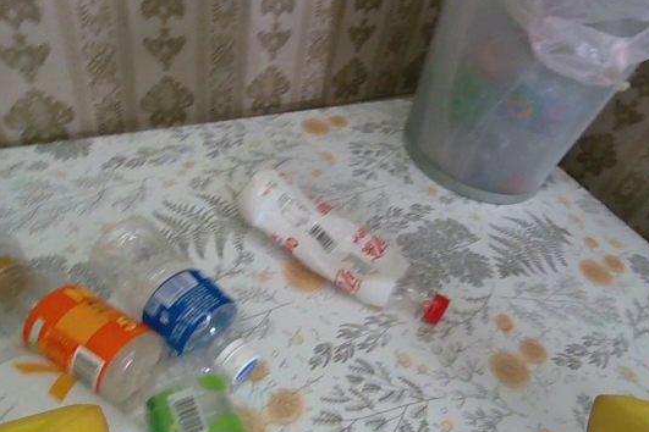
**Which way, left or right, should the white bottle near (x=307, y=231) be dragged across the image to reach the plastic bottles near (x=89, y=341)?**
left

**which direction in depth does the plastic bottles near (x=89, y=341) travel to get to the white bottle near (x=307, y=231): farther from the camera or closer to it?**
farther

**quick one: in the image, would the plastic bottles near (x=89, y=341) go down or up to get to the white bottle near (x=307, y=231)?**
up

